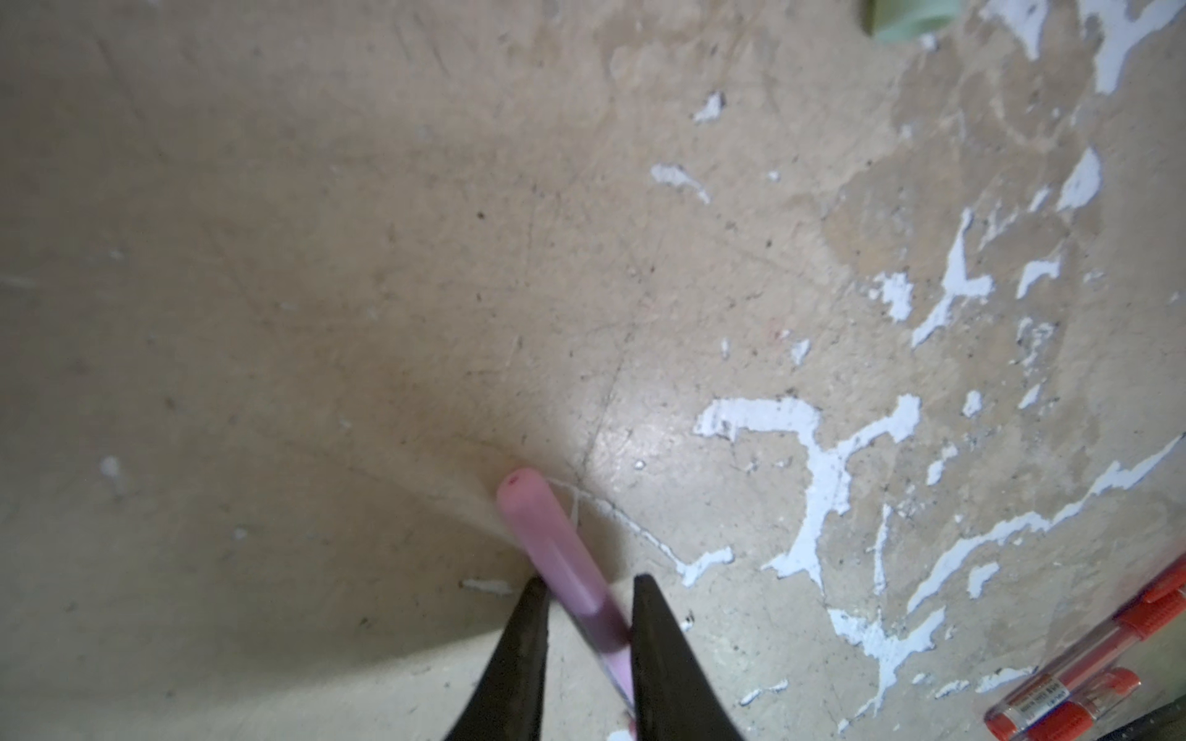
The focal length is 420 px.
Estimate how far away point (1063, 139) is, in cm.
10.4
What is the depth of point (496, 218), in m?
0.071
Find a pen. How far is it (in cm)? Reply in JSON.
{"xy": [551, 544], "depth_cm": 8.5}
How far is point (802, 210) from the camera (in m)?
0.087
